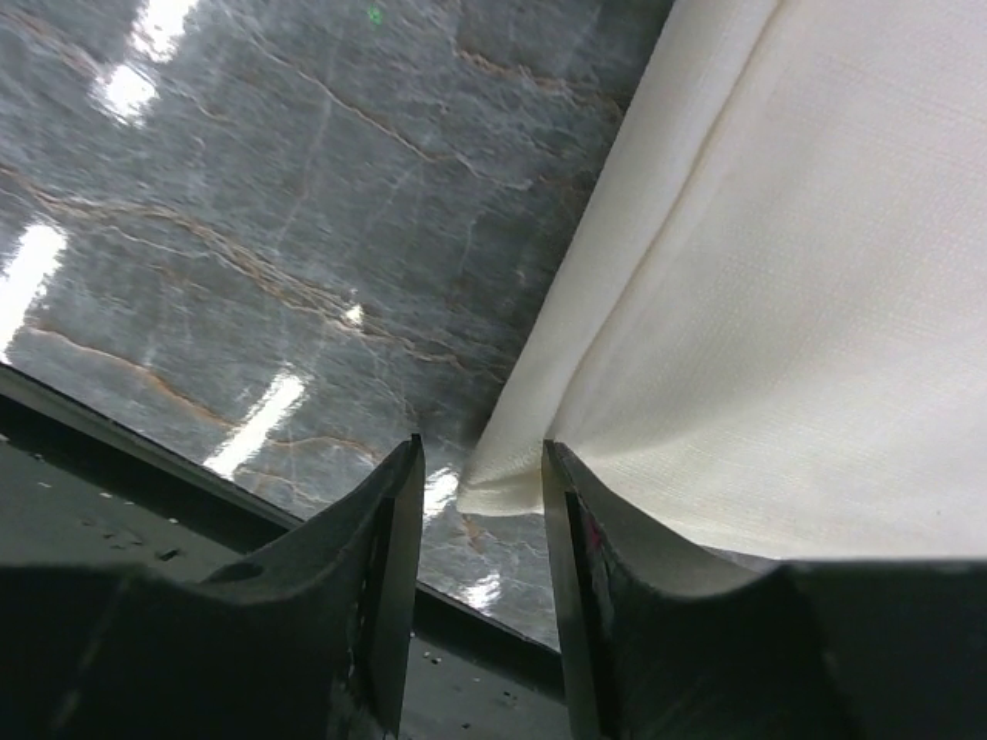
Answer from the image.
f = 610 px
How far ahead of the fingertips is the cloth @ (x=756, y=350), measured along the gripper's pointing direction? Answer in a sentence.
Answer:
Looking down the gripper's axis, the fingertips are behind the cloth @ (x=756, y=350) by 1.5cm.
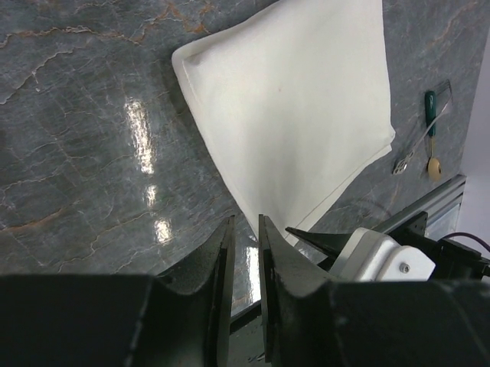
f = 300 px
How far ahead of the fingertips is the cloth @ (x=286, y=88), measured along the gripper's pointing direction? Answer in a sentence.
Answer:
Looking down the gripper's axis, the fingertips are behind the cloth @ (x=286, y=88) by 17.4cm.
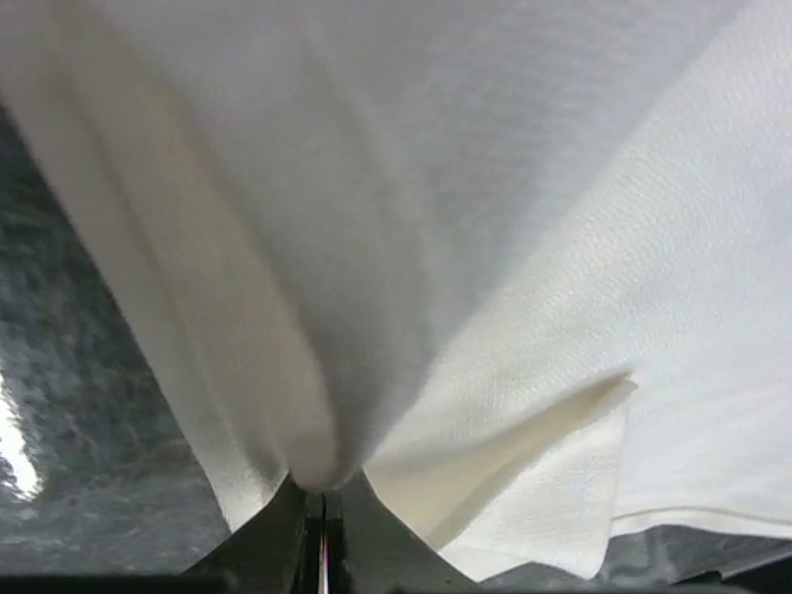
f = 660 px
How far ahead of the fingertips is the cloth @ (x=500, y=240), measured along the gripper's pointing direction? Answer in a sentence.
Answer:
Looking down the gripper's axis, the fingertips are behind the cloth @ (x=500, y=240) by 1.2cm.
